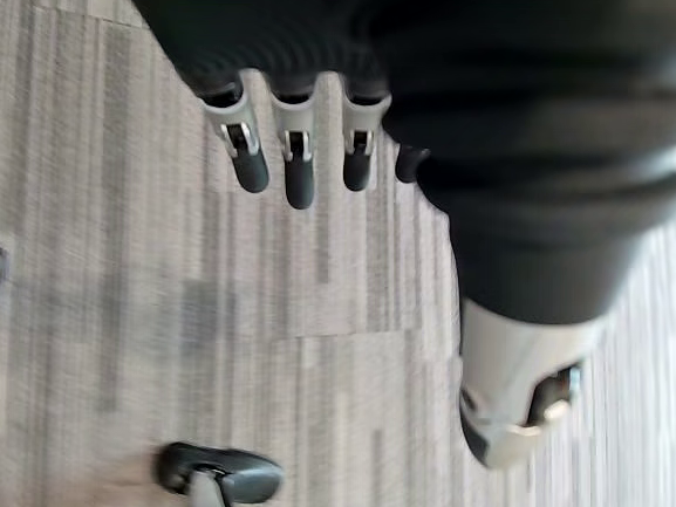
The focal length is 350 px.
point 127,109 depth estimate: 52.5 cm
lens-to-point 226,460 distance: 54.1 cm
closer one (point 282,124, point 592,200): point 592,200
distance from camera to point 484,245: 6.7 cm
